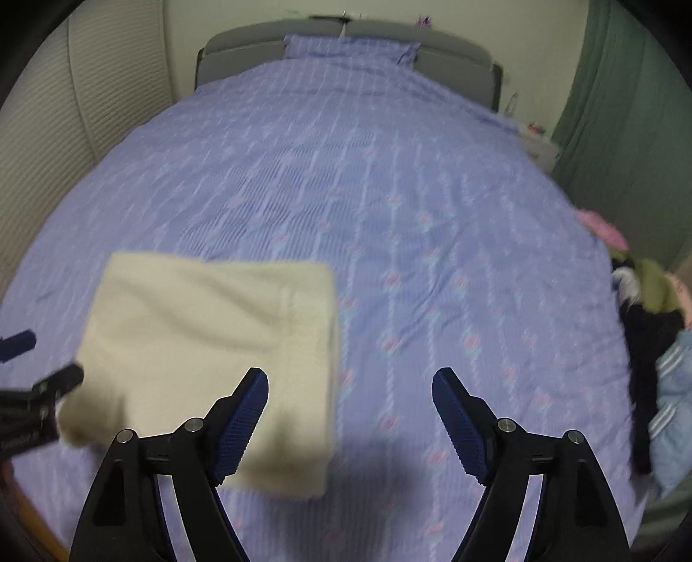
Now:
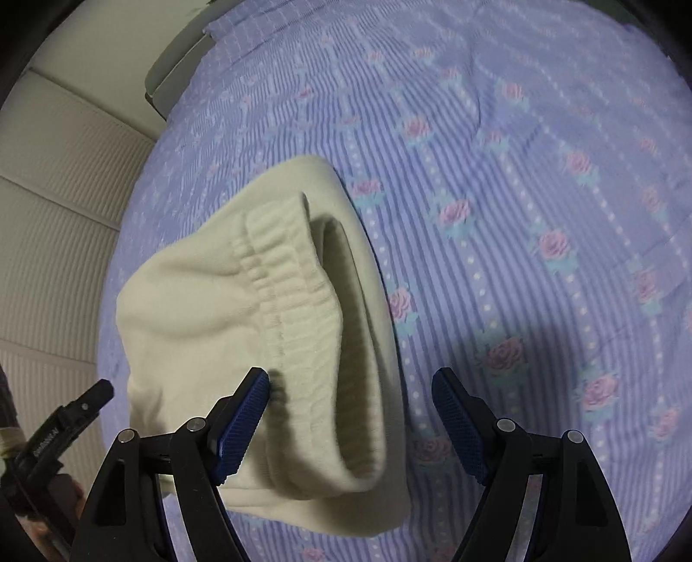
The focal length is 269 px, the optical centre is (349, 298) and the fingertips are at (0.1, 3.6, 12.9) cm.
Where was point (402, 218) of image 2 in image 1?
[364, 333]
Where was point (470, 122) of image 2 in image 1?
[425, 294]
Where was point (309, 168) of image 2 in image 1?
[328, 276]
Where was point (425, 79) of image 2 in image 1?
[416, 245]
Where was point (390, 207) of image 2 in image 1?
[360, 323]
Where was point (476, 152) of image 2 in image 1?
[418, 314]
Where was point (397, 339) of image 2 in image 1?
[338, 397]
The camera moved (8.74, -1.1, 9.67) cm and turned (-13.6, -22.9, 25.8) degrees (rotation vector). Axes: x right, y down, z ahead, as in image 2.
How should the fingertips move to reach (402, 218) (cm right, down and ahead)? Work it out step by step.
Same point in image 1: (364, 333)
Lens distortion: small
Corrected for the turn = (364, 333) rotated by (13.6, 22.9, -25.8) degrees = (478, 233)
Disparity in x = 478 - 402 = 76 px
Pixels from centre = 478 - 349 = 129 px
Depth = (focal length * move right - pixels from centre * move ahead) / disparity = (269 * 8.74 - 129 * 9.67) / 76 = (2351.06 - 1247.43) / 76 = 1103.63 / 76 = 14.5 cm
Right of the camera ≈ 3.0 cm
Down from the camera ≈ -4.5 cm
Offset = (right, down, depth) - fingertips = (3.0, -4.5, 14.5) - (0.1, 3.6, 12.9) = (2.9, -8.1, 1.6) cm
Between the fingers? no
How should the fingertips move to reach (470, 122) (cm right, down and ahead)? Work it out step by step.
Same point in image 1: (425, 294)
Lens distortion: too large to triangulate
Depth ≈ 14.2 cm
Right of the camera ≈ 8.3 cm
Down from the camera ≈ -12.1 cm
Offset = (right, down, depth) - fingertips = (8.3, -12.1, 14.2) - (0.1, 3.6, 12.9) = (8.2, -15.7, 1.3) cm
Between the fingers? no
